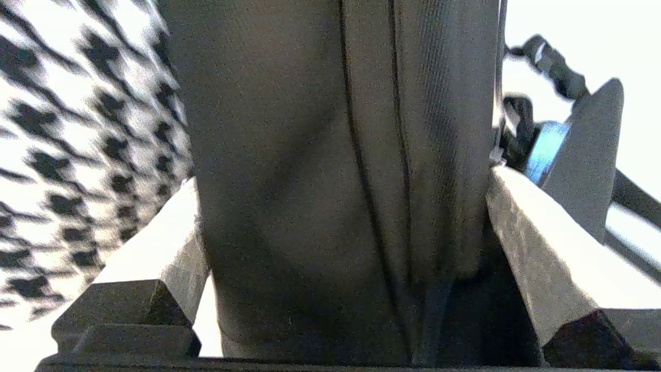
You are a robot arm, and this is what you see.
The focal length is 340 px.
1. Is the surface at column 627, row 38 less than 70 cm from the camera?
Yes
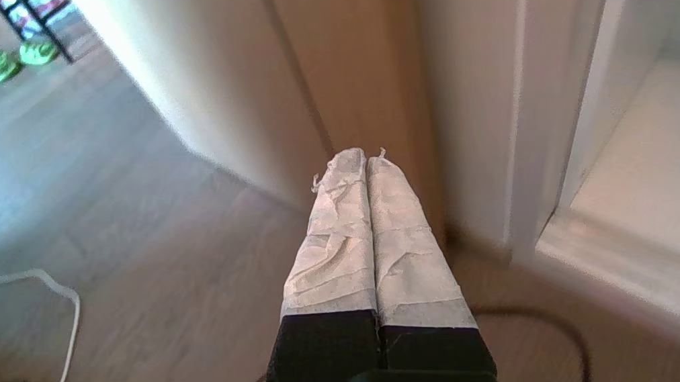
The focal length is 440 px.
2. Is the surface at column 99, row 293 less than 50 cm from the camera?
No
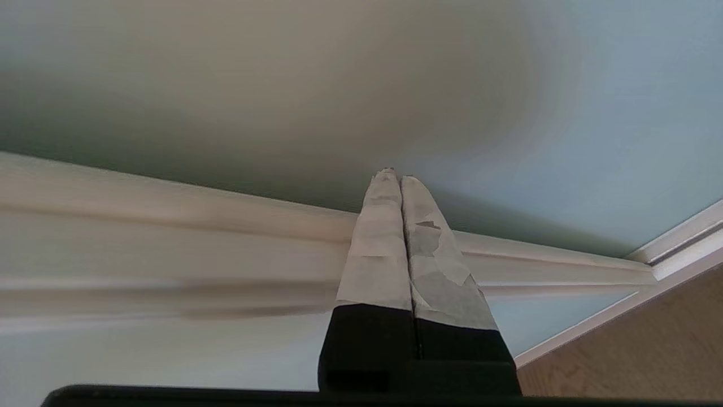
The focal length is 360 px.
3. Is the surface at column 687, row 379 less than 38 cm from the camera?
No
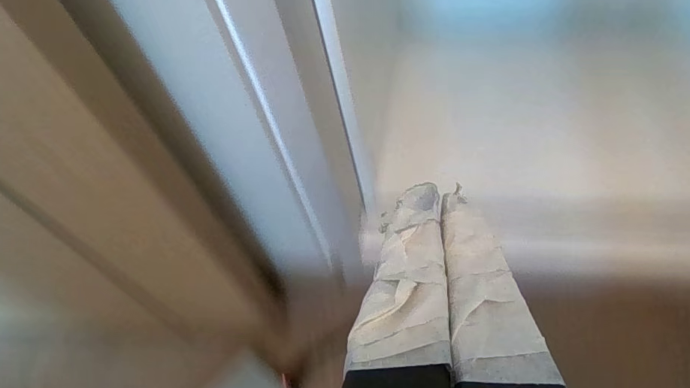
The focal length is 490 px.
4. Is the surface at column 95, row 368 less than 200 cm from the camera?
Yes
